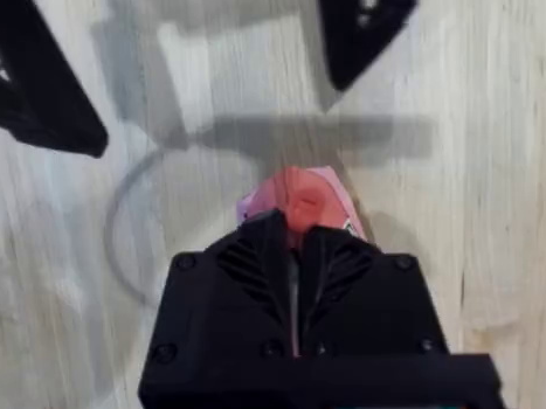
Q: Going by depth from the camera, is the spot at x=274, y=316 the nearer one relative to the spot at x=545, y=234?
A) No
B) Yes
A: B
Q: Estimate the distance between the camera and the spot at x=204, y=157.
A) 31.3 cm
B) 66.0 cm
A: A
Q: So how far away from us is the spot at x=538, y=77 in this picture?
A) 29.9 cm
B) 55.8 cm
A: A
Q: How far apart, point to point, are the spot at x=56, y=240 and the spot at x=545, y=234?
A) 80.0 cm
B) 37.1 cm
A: B
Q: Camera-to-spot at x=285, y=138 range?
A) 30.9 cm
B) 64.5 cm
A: A
